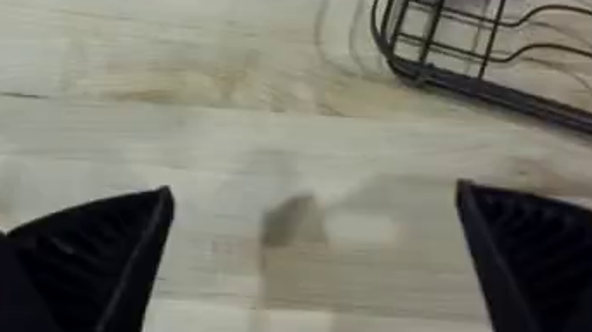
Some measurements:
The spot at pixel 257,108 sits 0.46 m from the camera.
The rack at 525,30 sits 0.46 m from the camera.
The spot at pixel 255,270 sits 0.45 m from the camera.
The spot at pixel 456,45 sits 0.46 m from the camera.
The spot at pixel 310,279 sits 0.44 m from the camera.
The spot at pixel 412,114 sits 0.45 m from the camera.
